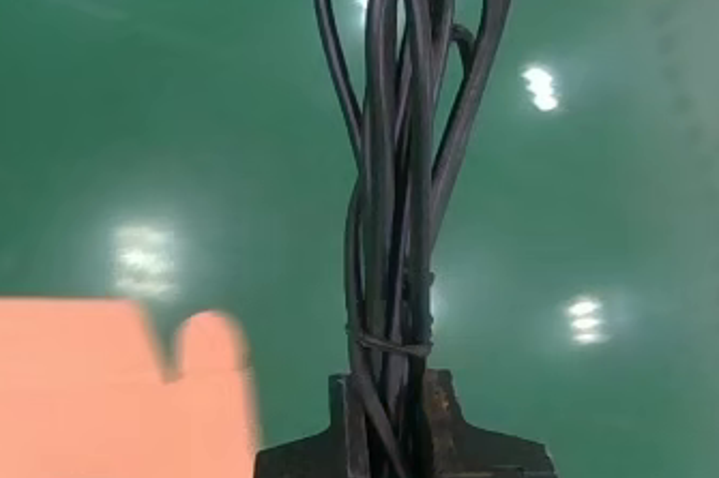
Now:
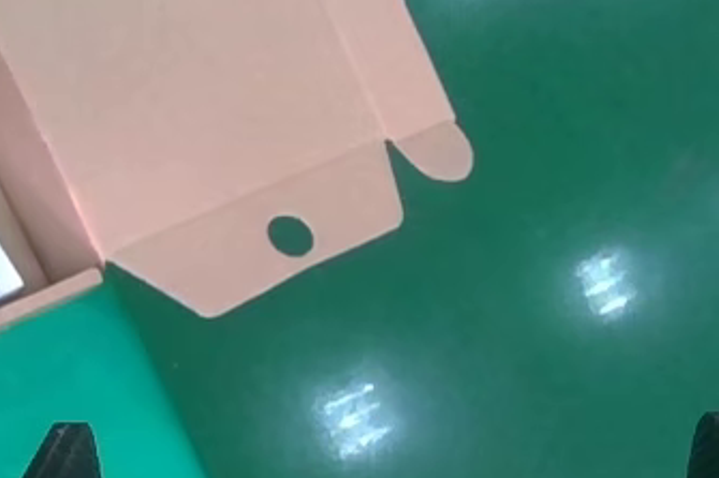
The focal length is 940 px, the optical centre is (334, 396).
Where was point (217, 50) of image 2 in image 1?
out of view
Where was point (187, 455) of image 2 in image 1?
out of view
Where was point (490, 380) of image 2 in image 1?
out of view
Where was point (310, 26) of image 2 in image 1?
out of view
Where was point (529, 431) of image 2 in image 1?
out of view
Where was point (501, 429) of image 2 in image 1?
out of view
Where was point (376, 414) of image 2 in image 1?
out of view
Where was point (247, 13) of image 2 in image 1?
out of view
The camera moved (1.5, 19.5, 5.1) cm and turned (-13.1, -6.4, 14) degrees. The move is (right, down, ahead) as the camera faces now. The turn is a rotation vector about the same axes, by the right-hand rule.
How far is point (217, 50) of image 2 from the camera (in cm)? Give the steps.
Same point in image 1: out of view, so can't triangulate
Depth by eye: about 45.1 cm
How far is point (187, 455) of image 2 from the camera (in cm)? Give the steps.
Same point in image 1: out of view, so can't triangulate
Depth by eye: about 47.8 cm
